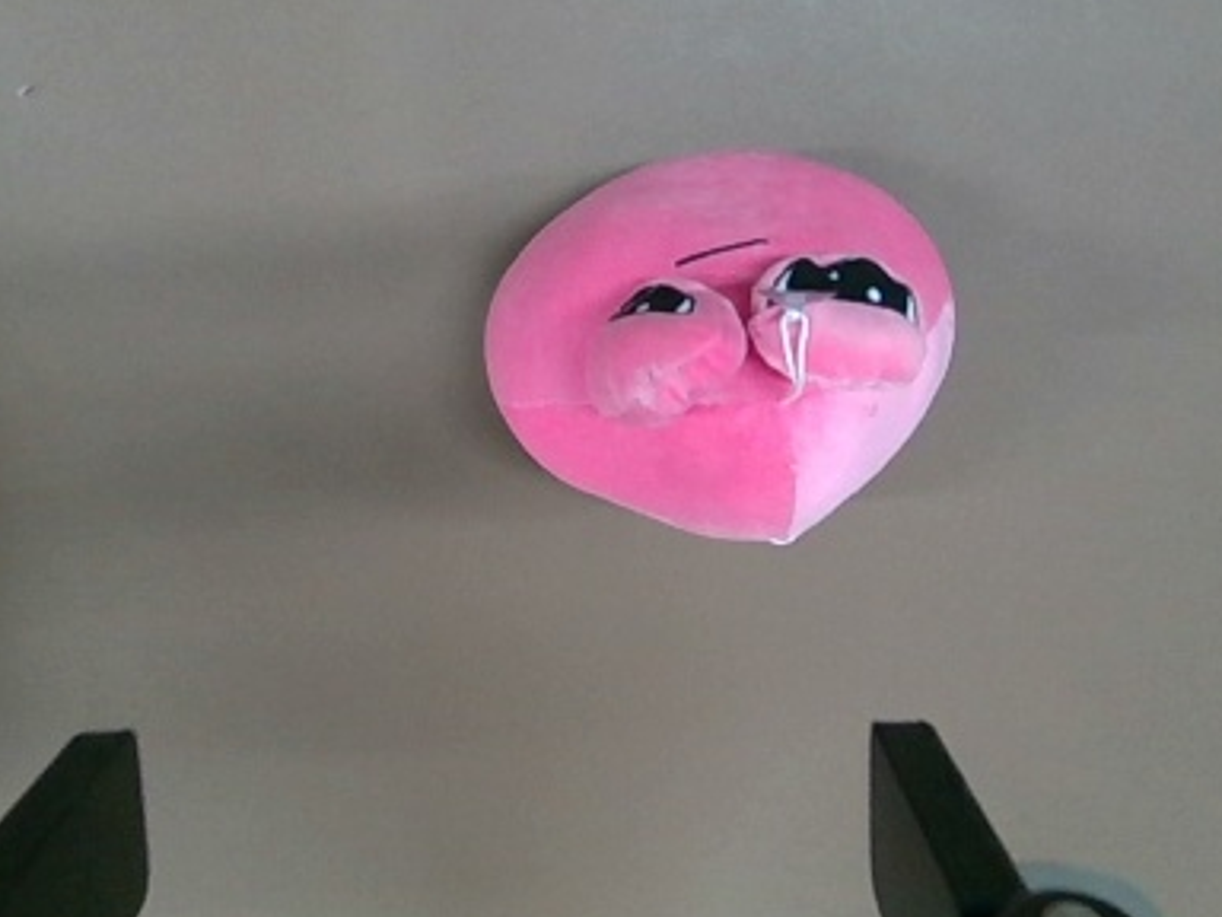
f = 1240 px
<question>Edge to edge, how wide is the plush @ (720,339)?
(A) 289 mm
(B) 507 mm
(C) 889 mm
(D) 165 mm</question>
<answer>(D) 165 mm</answer>
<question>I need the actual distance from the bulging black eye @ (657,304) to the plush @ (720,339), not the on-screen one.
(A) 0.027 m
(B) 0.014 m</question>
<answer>(A) 0.027 m</answer>
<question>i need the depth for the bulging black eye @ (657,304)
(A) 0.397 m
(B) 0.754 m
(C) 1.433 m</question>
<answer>(A) 0.397 m</answer>
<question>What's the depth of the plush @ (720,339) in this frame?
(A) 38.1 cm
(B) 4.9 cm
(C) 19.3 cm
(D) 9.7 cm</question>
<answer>(A) 38.1 cm</answer>
